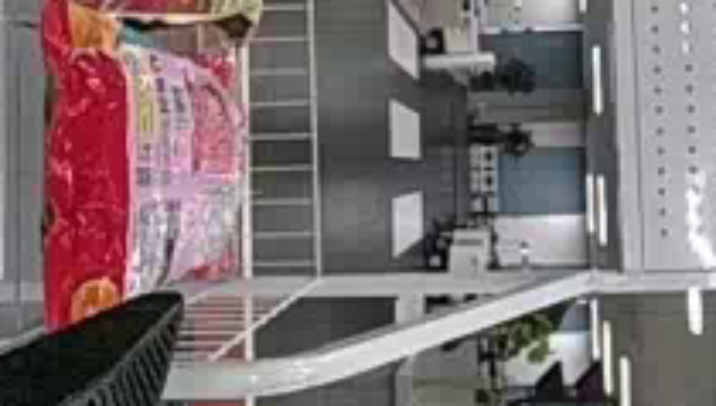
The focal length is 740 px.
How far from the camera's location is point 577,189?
888.9 centimetres

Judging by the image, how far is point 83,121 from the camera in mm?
388

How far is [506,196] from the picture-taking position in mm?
9011

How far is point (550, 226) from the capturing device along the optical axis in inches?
353.03

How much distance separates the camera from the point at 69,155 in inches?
15.37

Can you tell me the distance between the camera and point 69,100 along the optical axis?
15.27 inches

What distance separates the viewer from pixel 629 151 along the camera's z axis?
1.818 feet

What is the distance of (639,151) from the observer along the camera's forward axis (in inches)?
21.77

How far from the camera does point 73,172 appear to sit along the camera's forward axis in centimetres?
39.1
